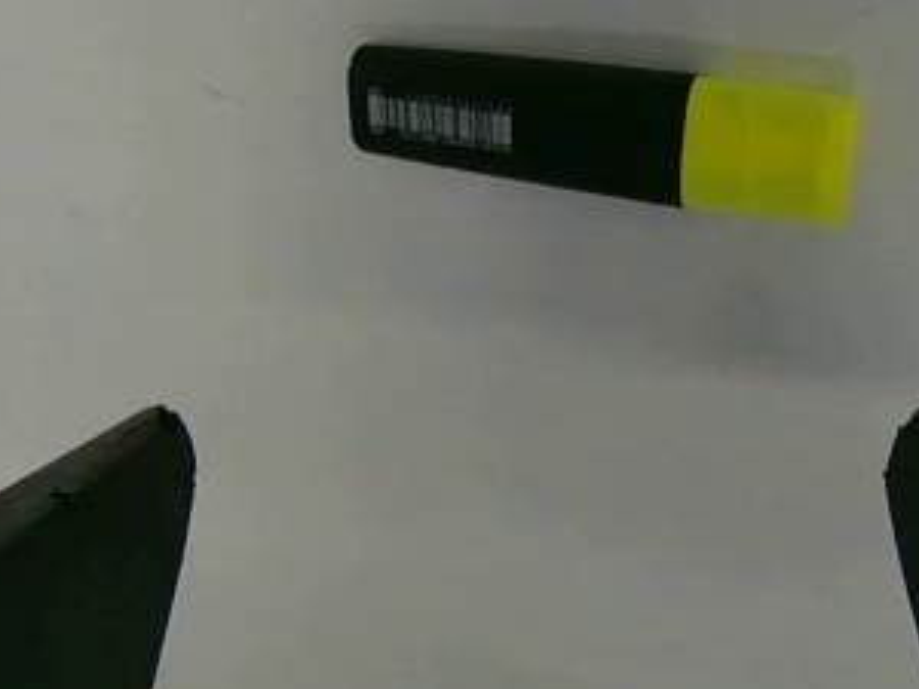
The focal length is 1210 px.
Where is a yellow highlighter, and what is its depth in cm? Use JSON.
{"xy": [666, 136], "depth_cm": 23.2}
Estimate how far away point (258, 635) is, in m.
0.353
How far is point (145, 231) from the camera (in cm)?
29.9
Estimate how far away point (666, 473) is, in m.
0.286
